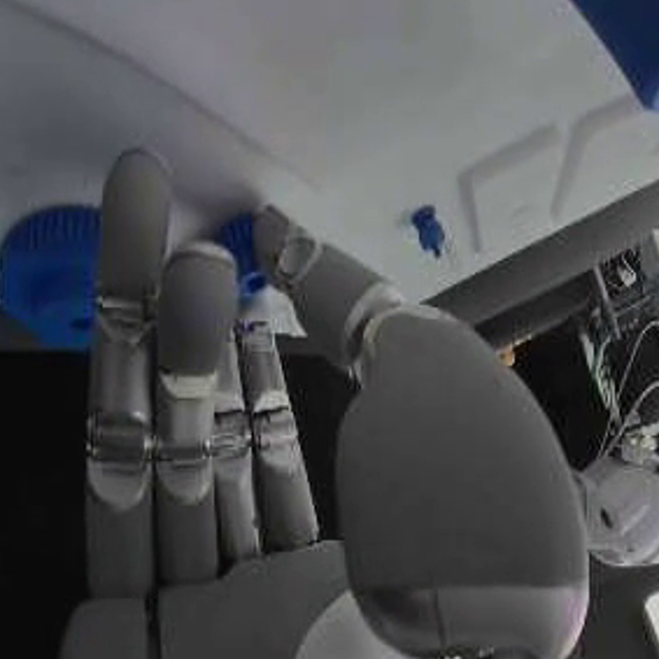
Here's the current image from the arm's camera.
In the comparison between the spot at pixel (392, 220) and the spot at pixel (490, 133), the closer to the camera is the spot at pixel (490, 133).
Of the spot at pixel (401, 266) and the spot at pixel (175, 166), the camera is closer to the spot at pixel (175, 166).
The distance from the camera to the spot at pixel (64, 164) is 6.2 centimeters.
The 3D distance between the spot at pixel (401, 266) and the spot at pixel (175, 166) comes to 16.2 centimeters.
The distance separating the spot at pixel (392, 220) and the spot at pixel (490, 133) is roughly 5.9 centimeters.
The camera depth at the spot at pixel (287, 101) is 7.2 centimeters.
Straight-line distance, the spot at pixel (64, 164) to the spot at pixel (287, 101): 6.2 centimeters.
